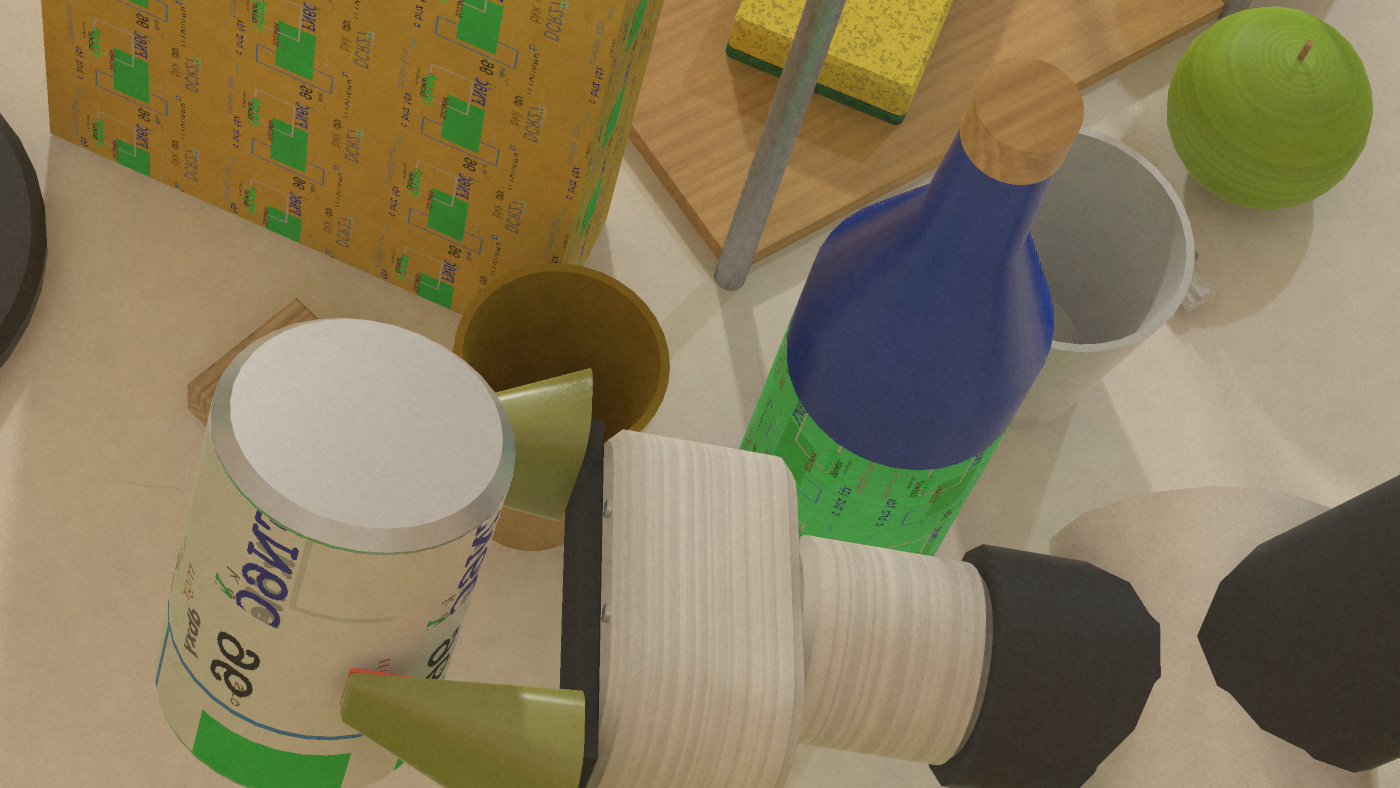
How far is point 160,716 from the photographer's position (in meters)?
0.992

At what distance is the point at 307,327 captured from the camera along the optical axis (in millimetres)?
724

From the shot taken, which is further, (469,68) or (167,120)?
(167,120)

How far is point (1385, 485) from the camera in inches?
29.16

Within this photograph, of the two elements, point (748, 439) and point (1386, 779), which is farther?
point (1386, 779)

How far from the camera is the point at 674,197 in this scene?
43.74 inches

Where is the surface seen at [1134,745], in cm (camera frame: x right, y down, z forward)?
(11.1, 9.0, 75.6)

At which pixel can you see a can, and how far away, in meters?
[326, 545], 0.687 meters

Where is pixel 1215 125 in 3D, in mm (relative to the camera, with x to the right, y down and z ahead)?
(192, -100, 1103)

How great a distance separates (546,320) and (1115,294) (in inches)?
8.65

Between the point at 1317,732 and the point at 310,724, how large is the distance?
251mm

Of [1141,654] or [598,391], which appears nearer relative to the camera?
[1141,654]

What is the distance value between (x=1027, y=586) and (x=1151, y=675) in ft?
0.127

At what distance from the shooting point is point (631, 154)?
3.669ft

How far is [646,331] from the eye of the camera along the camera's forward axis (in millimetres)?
977

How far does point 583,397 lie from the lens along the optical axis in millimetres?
782

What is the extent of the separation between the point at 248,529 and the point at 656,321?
0.298 meters

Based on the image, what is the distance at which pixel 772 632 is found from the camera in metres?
0.738
